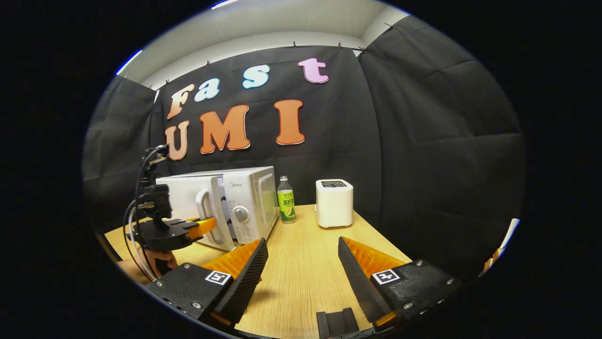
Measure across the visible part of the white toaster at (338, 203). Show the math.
Real size ≈ 12.4 cm
Opposite edges: (316, 203), (353, 203)
Apparent size = 353 − 316 = 37 px
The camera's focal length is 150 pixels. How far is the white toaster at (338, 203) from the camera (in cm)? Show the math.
Distance from the camera = focal length × real size ÷ apparent size = 150 × 12.4 ÷ 37 = 50.3 cm
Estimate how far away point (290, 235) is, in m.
0.463
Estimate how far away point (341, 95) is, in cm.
76.4
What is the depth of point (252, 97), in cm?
75.7
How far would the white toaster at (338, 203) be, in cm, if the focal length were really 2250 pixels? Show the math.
Distance from the camera = focal length × real size ÷ apparent size = 2250 × 12.4 ÷ 37 = 754.1 cm
